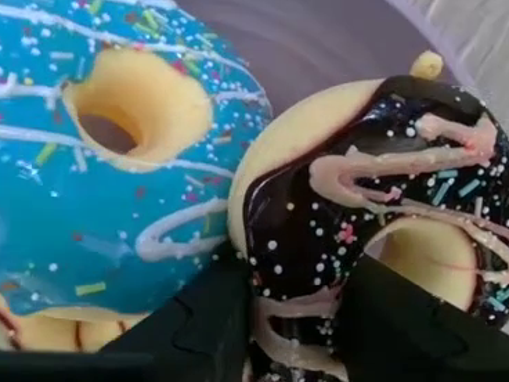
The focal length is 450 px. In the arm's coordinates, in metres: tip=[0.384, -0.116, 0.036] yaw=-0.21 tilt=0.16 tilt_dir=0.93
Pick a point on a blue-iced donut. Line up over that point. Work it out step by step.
Blue-iced donut: pixel (51, 139)
Where the gripper would land: (276, 262)
Gap right in the image ≈ -0.044 m
Gap up in the image ≈ 0.033 m
Image right, in the arm's axes = (cos(yaw), sin(yaw)) = (cos(-0.21), sin(-0.21)) = (0.978, -0.208)
Image up, in the arm's axes = (-sin(yaw), cos(yaw)) = (0.208, 0.978)
Move = gap right · image right + gap up · image up = -0.044 · (0.978, -0.208) + 0.033 · (0.208, 0.978) = (-0.036, 0.041) m
Goal = tip + move = (0.384, -0.116) + (-0.036, 0.041) = (0.348, -0.075) m
Distance to move = √((-0.036)² + 0.041²) = 0.055 m
Lined up already (within 0.02 m)? 0.055 ≥ 0.02, so no
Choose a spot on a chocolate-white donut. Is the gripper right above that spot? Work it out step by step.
Chocolate-white donut: pixel (396, 194)
Where the gripper would land: (276, 262)
Gap right in the image ≈ 0.018 m
Gap up in the image ≈ 0.021 m
Image right, in the arm's axes = (cos(yaw), sin(yaw)) = (cos(-0.21), sin(-0.21)) = (0.978, -0.208)
Image up, in the arm's axes = (-sin(yaw), cos(yaw)) = (0.208, 0.978)
Move = gap right · image right + gap up · image up = 0.018 · (0.978, -0.208) + 0.021 · (0.208, 0.978) = (0.022, 0.017) m
Goal = tip + move = (0.384, -0.116) + (0.022, 0.017) = (0.406, -0.099) m
Distance to move = √(0.022² + 0.017²) = 0.028 m
Lined up (within 0.02 m)? 0.028 ≥ 0.02, so no
